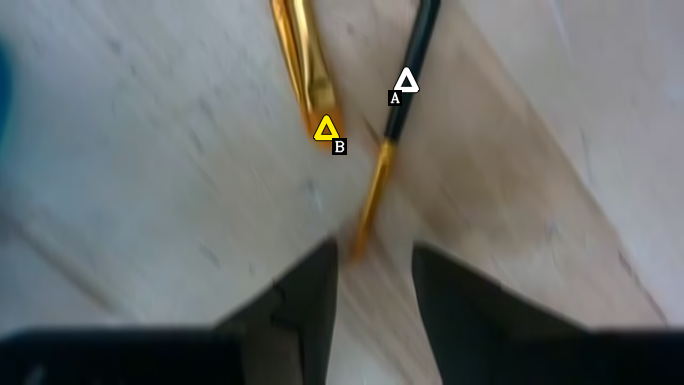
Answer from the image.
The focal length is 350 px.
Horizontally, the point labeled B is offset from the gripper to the left.
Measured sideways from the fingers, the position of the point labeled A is 0.6 centimetres right.
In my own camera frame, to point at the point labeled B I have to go up.
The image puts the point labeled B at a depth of 9.3 centimetres.
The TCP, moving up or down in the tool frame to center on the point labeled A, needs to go 5.3 centimetres up.
